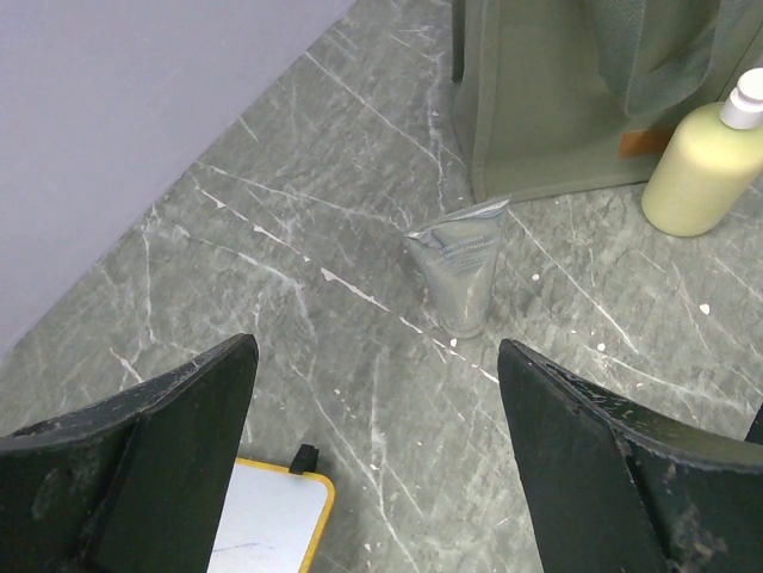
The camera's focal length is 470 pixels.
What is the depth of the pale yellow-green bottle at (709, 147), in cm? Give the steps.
Actual size: about 7.8 cm
Endpoints: (679, 122), (750, 183)
Apparent size = sqrt((750 - 679)^2 + (183 - 122)^2) = 94 px
Distance = focal length * actual size / apparent size = 470 * 7.8 / 94 = 39.0 cm
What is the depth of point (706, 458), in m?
0.06
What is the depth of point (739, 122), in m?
0.37
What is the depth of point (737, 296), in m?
0.45
